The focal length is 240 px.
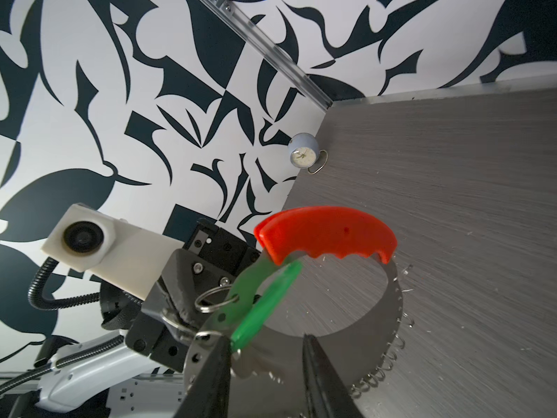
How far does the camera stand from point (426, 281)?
14.81 inches

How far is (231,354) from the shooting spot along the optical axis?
84mm

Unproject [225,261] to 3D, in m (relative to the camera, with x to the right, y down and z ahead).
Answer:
(-0.044, 0.040, 0.188)

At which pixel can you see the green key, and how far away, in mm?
(265,301), 109 mm

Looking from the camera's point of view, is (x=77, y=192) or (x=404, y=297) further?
(x=77, y=192)

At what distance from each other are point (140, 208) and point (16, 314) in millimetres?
369

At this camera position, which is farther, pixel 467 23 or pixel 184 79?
pixel 184 79

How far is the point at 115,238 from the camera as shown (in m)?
0.163

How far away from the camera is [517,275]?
0.304 meters

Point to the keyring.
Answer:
(319,163)

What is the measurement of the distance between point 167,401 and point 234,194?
49.3 centimetres

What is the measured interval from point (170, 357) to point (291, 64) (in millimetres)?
726

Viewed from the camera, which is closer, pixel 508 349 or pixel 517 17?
pixel 508 349

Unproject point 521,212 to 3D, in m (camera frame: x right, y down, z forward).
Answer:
(0.319, 0.004, 0.322)

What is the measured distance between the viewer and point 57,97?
488mm

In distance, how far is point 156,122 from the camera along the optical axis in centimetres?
58.6

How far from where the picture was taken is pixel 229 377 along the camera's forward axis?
78mm

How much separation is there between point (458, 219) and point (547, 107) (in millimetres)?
176

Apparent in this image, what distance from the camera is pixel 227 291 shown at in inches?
6.32
